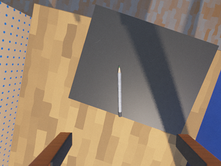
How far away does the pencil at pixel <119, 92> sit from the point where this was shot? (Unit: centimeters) 38.1 centimeters
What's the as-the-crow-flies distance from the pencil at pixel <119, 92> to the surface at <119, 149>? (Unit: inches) 7.0 inches
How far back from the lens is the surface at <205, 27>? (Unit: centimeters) 111.5 centimeters
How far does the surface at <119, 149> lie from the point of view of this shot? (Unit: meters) 0.414 meters
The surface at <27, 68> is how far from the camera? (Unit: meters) 0.411 meters
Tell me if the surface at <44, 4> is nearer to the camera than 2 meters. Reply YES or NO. YES
